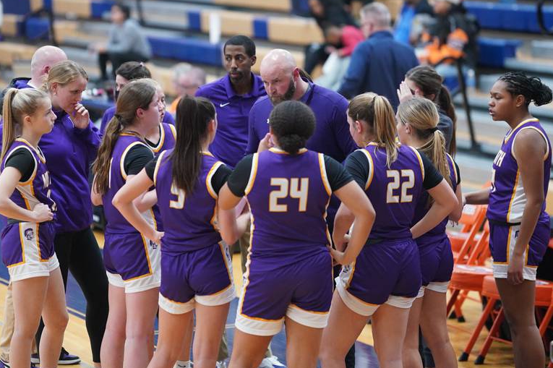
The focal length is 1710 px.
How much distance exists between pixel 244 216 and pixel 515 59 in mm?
12504

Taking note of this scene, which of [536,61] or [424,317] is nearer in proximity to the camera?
[424,317]

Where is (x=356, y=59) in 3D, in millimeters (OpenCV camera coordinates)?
(681, -1056, 14500)

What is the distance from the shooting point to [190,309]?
724 cm

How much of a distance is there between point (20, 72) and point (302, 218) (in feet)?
79.9

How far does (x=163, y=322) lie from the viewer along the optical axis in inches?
287

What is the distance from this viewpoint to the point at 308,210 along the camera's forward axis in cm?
665

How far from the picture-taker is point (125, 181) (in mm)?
7690

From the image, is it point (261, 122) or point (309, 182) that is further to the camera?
point (261, 122)

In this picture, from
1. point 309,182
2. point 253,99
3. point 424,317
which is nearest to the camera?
point 309,182

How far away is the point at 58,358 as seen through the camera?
931cm

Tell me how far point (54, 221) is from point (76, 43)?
23266 mm

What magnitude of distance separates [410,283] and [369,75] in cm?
721

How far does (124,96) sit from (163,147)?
63cm

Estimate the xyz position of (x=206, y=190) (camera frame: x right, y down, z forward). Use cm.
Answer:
(-28, 3, 692)

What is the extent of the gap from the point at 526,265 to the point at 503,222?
25 centimetres

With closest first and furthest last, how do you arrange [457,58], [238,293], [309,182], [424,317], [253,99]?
[309,182] → [424,317] → [253,99] → [238,293] → [457,58]

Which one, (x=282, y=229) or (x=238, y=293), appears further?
(x=238, y=293)

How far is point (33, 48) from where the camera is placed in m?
31.8

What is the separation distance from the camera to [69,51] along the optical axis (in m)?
31.5

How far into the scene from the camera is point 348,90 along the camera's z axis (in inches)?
574

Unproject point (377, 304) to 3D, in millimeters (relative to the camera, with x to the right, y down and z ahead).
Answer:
(436, 517, 7365)

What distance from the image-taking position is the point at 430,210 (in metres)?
7.73
